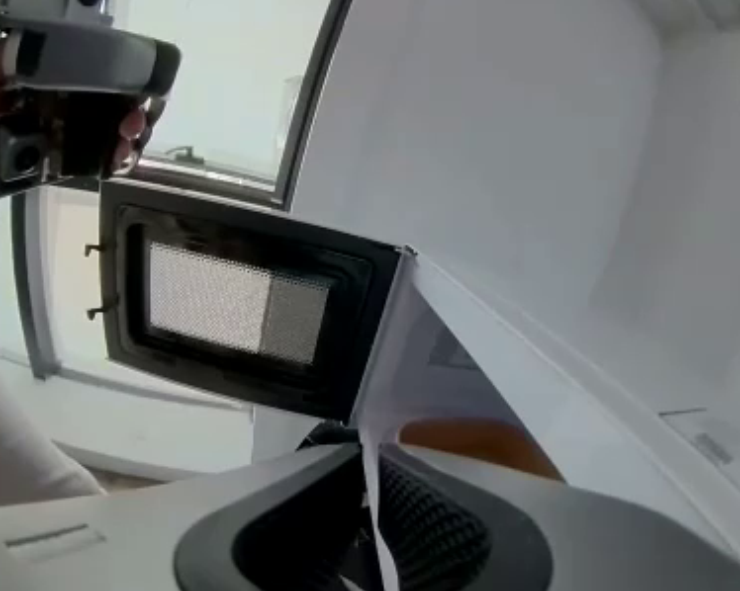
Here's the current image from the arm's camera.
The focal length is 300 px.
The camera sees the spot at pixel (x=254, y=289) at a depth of 32.5 cm.
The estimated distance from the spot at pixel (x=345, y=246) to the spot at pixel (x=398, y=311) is 9.0 cm.
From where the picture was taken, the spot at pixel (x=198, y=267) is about 31.2 cm away.
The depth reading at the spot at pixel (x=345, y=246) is 29.9 cm.
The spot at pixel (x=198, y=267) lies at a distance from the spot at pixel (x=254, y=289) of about 7.0 cm.
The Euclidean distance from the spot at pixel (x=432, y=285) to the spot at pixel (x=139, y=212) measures 31.8 cm.
